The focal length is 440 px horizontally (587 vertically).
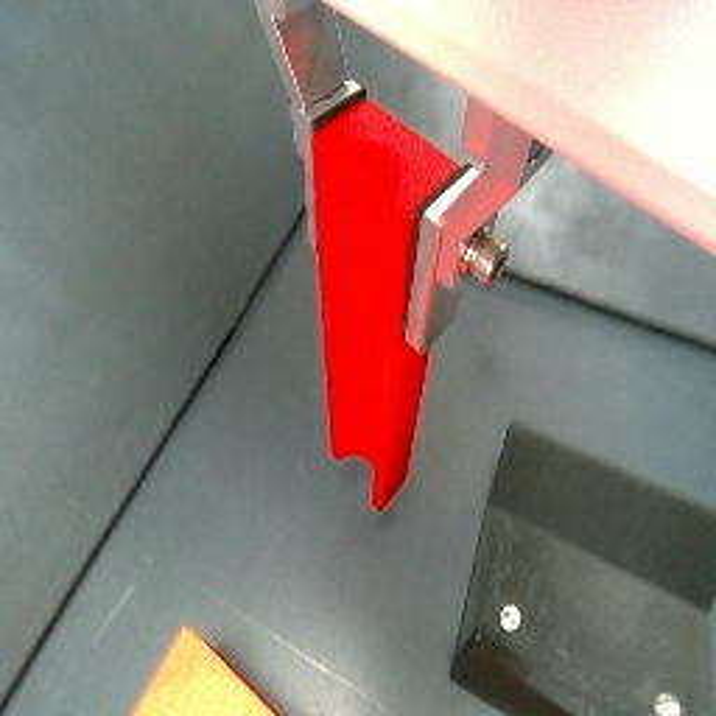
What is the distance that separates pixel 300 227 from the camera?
0.394m

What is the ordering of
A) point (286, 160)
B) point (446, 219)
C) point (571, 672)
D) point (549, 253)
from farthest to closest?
point (286, 160), point (549, 253), point (571, 672), point (446, 219)

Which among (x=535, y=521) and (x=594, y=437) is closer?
(x=535, y=521)

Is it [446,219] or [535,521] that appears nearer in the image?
[446,219]

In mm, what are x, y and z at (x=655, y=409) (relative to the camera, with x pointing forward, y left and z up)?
(295, -208, -25)

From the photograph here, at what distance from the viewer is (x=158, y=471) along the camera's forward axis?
291mm

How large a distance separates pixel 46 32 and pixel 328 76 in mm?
241

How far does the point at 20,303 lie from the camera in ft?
0.819

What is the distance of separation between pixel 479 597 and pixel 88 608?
225mm

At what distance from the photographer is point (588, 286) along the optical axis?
328 millimetres

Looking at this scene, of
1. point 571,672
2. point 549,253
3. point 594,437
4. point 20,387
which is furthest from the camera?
point 549,253

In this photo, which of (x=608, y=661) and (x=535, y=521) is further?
(x=535, y=521)

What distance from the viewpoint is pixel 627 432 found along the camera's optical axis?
0.289 m

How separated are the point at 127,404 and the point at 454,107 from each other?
0.294 meters

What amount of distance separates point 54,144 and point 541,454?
0.326 metres

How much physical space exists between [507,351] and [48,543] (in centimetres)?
30.9

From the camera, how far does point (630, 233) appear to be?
0.315m

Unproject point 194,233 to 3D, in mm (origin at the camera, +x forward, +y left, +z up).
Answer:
(323, 115, 71)

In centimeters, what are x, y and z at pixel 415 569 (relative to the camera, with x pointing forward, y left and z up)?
(25.6, -3.8, -9.2)

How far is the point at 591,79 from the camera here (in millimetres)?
62

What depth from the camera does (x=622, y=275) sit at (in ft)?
1.049

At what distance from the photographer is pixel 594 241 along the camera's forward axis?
1.061ft

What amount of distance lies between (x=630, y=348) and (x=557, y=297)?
58mm
